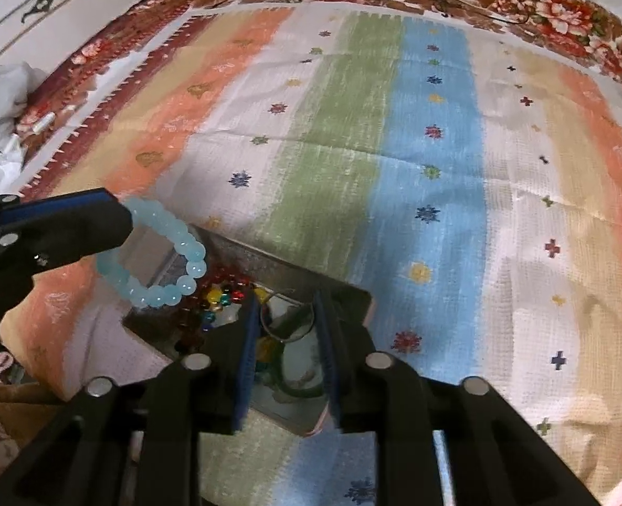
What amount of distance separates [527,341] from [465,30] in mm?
566

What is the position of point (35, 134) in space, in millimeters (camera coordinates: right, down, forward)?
(-502, -205, 398)

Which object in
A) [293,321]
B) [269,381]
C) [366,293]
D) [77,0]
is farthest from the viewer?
[77,0]

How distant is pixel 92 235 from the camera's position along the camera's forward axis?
9.3 cm

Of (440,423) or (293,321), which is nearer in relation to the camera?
(440,423)

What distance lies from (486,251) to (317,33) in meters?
0.453

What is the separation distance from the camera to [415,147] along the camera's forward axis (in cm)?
32.5

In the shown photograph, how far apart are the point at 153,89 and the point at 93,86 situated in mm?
190

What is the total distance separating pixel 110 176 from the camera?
1.118ft

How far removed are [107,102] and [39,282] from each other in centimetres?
34.8

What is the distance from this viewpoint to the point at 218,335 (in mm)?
94

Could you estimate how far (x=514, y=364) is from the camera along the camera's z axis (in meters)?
0.206

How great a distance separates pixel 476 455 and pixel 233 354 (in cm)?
6.8

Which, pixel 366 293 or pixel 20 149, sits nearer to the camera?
pixel 366 293

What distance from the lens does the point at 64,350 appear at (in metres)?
0.233

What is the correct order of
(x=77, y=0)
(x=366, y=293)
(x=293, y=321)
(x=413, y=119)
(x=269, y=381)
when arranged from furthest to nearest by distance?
1. (x=77, y=0)
2. (x=413, y=119)
3. (x=293, y=321)
4. (x=269, y=381)
5. (x=366, y=293)

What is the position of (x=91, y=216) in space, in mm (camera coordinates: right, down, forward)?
(-75, -11, 92)

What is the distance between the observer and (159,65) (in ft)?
1.545

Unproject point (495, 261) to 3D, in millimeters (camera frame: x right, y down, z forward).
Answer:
(166, 11, 257)

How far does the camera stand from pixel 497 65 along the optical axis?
1.315ft

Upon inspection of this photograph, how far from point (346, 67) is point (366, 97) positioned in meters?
0.080

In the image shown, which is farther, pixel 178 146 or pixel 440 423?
pixel 178 146

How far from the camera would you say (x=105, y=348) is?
0.235m
